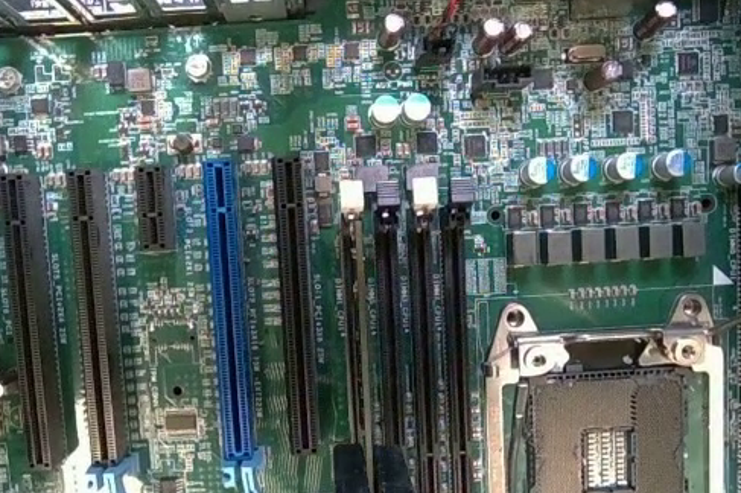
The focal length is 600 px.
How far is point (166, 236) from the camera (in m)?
0.184
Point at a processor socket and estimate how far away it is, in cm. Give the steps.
Pixel: (609, 449)
Edge pixels: (486, 426), (725, 426)
Span in pixels = 725 - 486 = 239 px
Real span ≈ 7.8 cm
Depth = focal length × real span / span in pixels = 600 × 7.8 / 239 = 19.6 cm
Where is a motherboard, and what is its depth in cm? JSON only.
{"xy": [178, 365], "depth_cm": 19.1}
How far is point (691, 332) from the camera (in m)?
0.185
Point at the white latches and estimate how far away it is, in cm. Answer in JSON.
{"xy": [352, 198], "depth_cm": 16.9}
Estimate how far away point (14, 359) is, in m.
0.191
